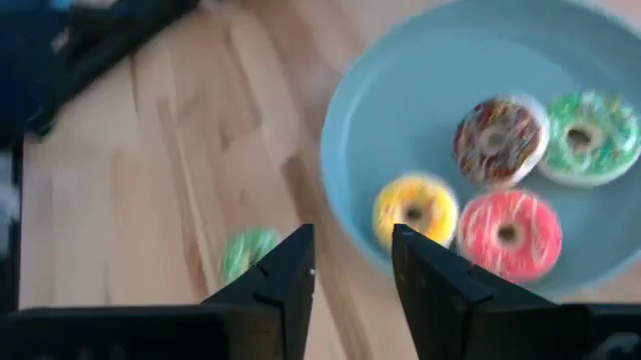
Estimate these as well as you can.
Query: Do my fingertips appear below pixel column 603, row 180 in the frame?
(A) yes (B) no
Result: (A) yes
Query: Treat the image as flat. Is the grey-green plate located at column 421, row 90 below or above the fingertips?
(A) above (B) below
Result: (A) above
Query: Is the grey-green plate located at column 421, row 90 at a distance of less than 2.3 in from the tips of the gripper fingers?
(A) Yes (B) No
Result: (B) No
